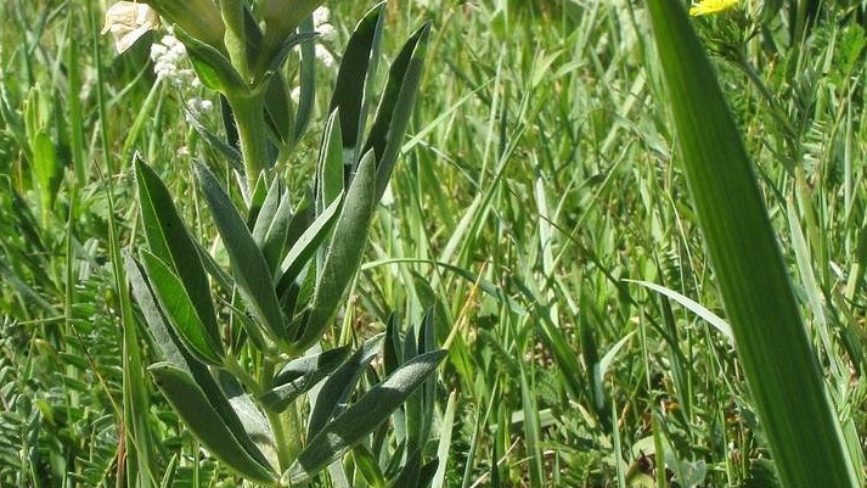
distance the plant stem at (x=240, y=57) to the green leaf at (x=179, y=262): 40 mm
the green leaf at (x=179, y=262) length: 39 mm
